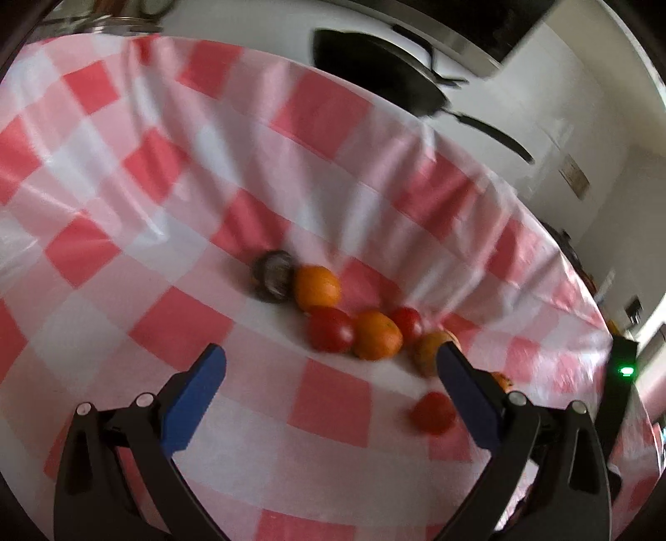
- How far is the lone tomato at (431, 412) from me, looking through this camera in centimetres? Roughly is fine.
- 16 cm
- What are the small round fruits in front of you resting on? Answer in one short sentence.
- They are resting on a red and white checked cloth.
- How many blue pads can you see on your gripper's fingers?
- Two blue pads
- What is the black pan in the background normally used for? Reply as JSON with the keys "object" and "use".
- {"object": "black pan", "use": "cooking or frying food"}
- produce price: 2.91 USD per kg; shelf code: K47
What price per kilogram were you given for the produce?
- 2.91 USD per kg
